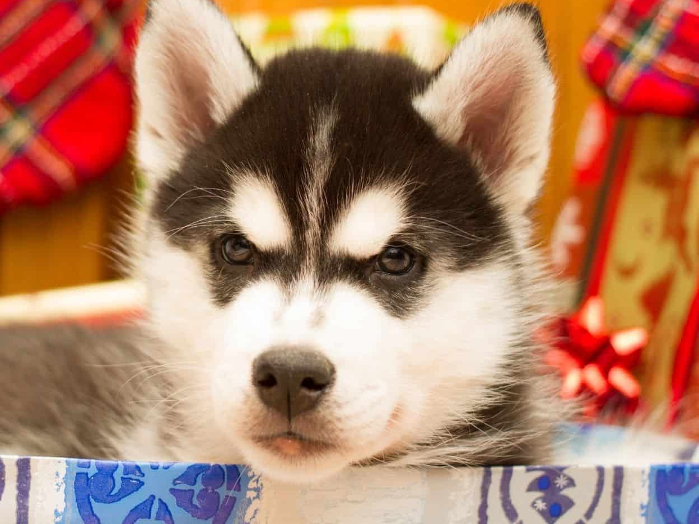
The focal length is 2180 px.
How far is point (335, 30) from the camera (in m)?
0.976
